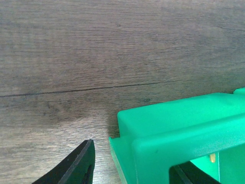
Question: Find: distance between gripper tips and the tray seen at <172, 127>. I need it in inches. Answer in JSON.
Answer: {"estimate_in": 1.3}

